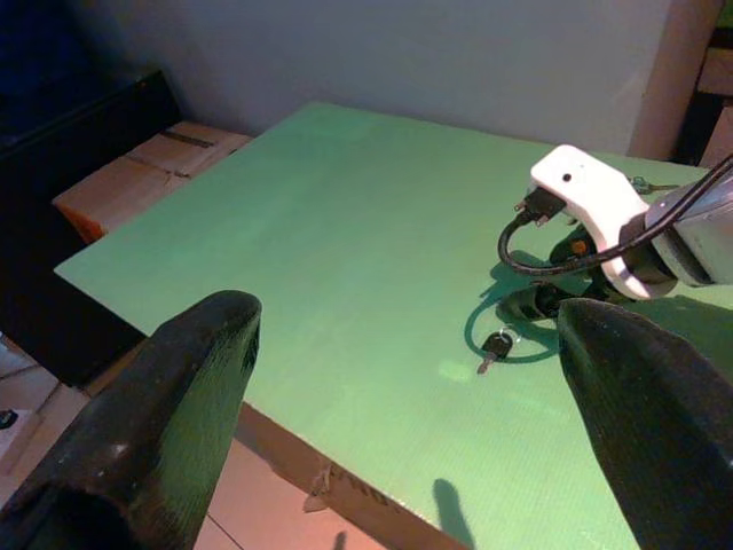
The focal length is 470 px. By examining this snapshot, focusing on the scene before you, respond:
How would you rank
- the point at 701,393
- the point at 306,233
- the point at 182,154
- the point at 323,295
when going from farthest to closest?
the point at 182,154
the point at 306,233
the point at 323,295
the point at 701,393

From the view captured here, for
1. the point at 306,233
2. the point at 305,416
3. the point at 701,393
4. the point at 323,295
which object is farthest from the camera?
the point at 306,233

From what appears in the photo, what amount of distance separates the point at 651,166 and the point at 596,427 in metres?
0.541

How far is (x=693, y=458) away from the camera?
6.1 centimetres

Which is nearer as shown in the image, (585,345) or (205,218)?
(585,345)

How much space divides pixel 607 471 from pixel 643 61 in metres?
0.524

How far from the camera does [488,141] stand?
59.6 centimetres

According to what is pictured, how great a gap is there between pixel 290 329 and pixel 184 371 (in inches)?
13.80

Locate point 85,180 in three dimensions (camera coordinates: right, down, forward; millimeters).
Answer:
(-535, -186, 856)

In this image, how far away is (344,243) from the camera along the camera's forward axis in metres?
0.488

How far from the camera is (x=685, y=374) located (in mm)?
67

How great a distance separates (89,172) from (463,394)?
2.788 feet

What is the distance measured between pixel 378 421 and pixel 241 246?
25.8cm

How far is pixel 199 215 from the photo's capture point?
55.3cm

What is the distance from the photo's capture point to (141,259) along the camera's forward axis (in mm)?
506

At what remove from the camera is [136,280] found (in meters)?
0.482

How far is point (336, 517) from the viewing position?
814 millimetres

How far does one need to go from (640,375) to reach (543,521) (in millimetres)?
257

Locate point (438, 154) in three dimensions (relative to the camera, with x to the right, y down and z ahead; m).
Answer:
(0.084, -0.160, 0.590)

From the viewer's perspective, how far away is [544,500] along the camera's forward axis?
0.292 meters

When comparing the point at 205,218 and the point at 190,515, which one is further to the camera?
the point at 205,218

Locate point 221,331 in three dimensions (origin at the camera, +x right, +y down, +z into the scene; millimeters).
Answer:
(-25, 9, 77)

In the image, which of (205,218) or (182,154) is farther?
(182,154)
